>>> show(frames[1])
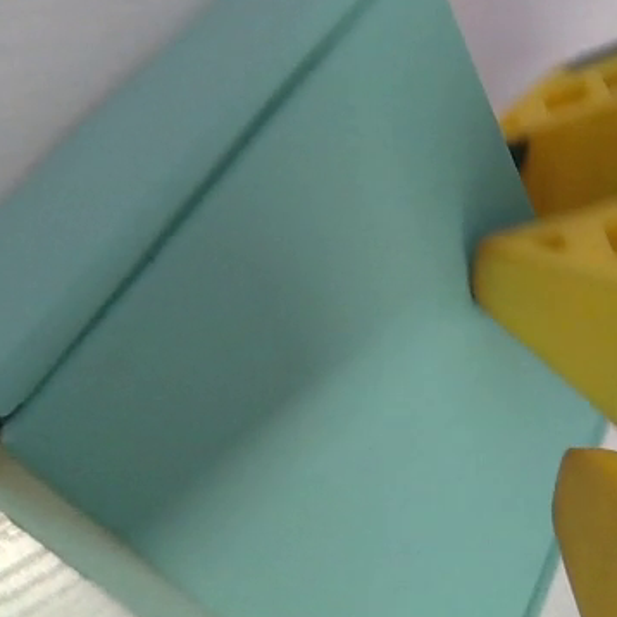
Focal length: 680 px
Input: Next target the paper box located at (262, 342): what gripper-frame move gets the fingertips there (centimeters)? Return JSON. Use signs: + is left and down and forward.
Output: {"left_cm": -0.1, "down_cm": -1.9, "forward_cm": 0.8}
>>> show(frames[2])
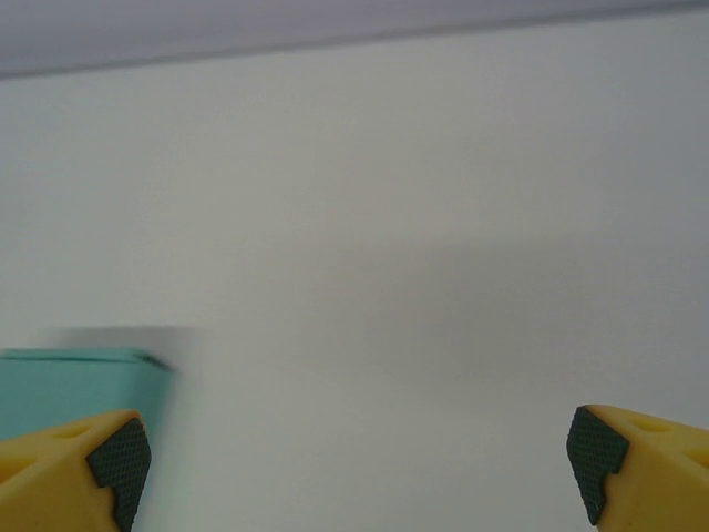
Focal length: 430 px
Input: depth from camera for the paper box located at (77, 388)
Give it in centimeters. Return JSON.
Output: {"answer_cm": 25.6}
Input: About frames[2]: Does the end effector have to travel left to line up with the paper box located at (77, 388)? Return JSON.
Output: {"answer": true}
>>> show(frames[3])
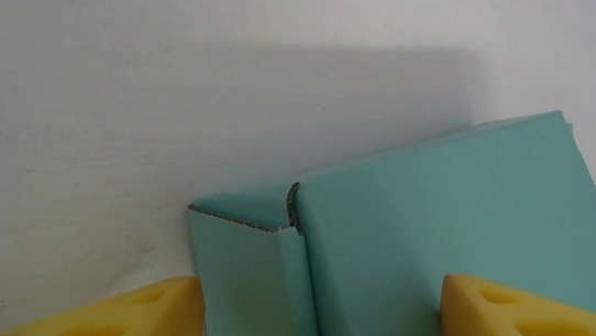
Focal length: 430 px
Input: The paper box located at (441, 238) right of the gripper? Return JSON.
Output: {"answer": true}
